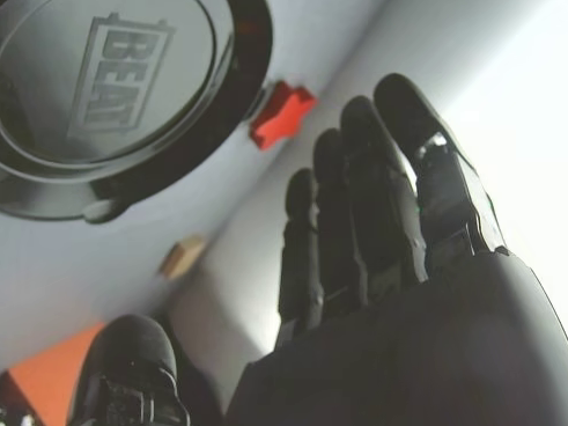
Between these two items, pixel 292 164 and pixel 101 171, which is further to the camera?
pixel 292 164

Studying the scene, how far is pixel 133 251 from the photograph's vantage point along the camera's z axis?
0.369 meters

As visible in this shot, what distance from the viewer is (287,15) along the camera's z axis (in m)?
0.247

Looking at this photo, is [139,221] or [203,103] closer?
[203,103]

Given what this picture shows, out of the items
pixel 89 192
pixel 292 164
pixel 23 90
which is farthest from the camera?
pixel 292 164

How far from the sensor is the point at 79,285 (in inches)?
13.95

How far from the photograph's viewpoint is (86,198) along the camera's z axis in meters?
0.234

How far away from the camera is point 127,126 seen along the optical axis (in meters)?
0.229

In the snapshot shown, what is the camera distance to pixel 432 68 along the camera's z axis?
1.088ft

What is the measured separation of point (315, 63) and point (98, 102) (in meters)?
0.174

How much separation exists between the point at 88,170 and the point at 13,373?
0.301 m

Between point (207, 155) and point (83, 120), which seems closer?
point (83, 120)

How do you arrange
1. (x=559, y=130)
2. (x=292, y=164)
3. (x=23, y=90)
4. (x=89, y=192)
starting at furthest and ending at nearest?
1. (x=292, y=164)
2. (x=559, y=130)
3. (x=89, y=192)
4. (x=23, y=90)

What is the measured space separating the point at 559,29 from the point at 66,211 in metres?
0.364

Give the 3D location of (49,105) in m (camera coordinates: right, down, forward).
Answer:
(-0.104, -0.047, 0.185)

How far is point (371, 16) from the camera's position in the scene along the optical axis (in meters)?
0.317

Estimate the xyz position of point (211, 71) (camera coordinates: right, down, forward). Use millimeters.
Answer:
(-41, -81, 237)

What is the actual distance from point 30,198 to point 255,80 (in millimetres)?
137

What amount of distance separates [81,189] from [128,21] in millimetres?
100

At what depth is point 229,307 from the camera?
526mm

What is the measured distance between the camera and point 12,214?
0.191m

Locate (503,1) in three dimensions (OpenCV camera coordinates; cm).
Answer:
(16.9, -16.3, 29.7)

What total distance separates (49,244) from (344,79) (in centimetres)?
27.2
